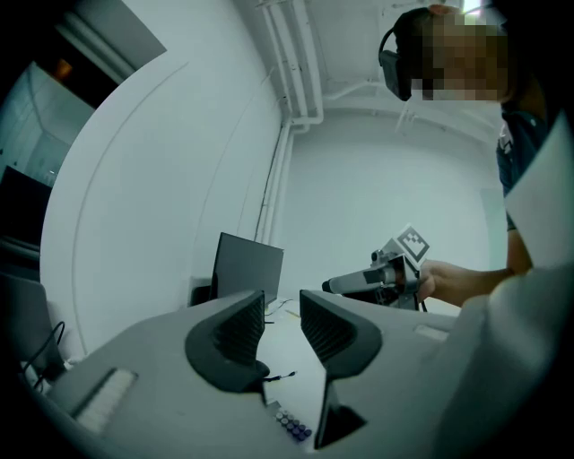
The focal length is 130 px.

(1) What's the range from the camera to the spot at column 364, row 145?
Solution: about 1.48 metres
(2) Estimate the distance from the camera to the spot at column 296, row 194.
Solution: about 1.50 metres
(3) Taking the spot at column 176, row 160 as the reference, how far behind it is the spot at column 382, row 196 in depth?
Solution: about 0.88 metres
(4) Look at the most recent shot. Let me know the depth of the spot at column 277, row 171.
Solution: about 1.20 metres
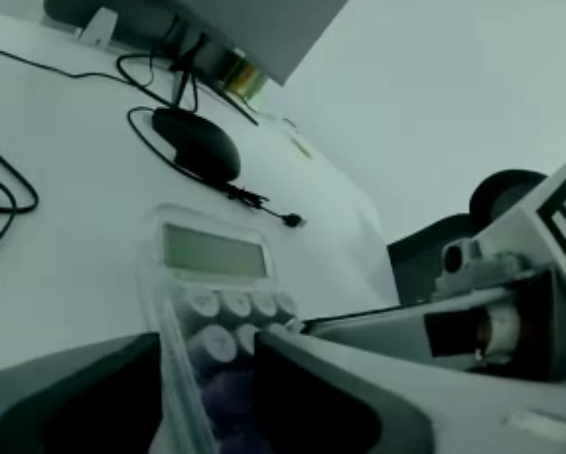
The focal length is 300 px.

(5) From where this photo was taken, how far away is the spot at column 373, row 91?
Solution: about 1.08 metres
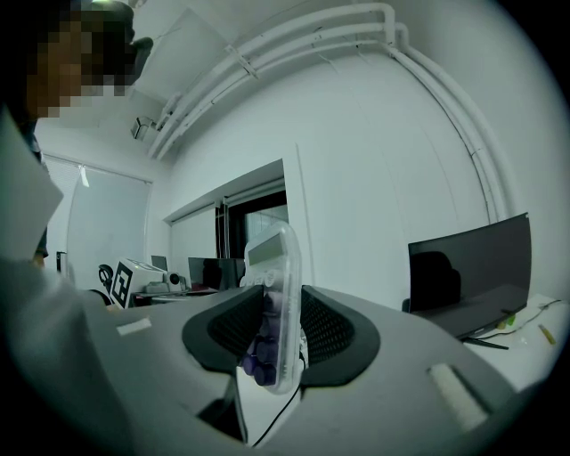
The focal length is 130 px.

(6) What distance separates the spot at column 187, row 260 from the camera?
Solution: about 1.47 metres
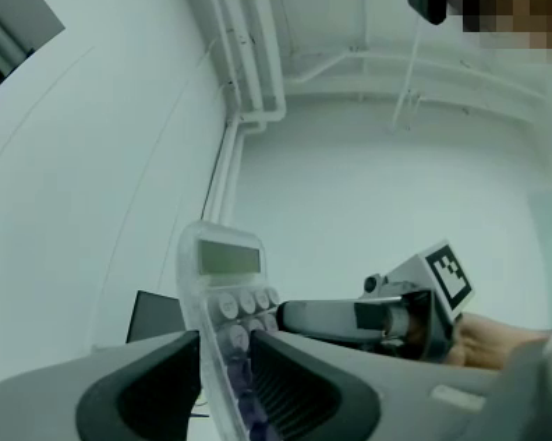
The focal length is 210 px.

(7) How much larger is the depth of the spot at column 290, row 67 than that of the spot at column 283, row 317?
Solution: about 1.81 metres
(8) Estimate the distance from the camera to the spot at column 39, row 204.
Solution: about 0.31 metres
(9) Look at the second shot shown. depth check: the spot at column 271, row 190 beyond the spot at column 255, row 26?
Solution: no
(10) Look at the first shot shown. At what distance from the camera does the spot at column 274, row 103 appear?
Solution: about 1.12 metres
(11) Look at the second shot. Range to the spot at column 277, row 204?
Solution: about 0.38 metres
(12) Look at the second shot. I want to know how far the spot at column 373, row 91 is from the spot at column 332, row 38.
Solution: about 0.26 metres
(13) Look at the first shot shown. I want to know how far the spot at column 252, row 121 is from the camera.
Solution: about 0.83 metres
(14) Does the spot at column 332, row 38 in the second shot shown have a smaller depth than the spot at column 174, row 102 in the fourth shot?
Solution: no
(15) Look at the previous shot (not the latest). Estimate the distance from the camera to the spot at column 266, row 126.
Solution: about 0.90 metres
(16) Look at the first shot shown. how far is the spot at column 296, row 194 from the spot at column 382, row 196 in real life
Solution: about 0.97 metres
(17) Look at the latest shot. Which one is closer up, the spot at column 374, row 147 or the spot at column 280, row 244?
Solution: the spot at column 280, row 244
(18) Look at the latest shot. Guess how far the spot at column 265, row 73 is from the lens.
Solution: about 1.72 metres
